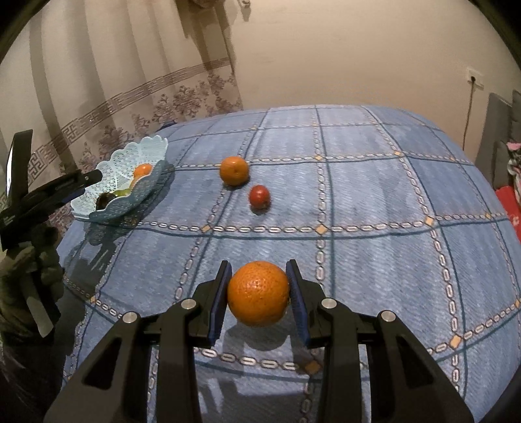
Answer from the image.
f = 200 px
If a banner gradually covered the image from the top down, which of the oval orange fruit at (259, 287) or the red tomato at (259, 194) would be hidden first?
the red tomato
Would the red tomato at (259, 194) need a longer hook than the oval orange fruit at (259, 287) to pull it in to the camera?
yes
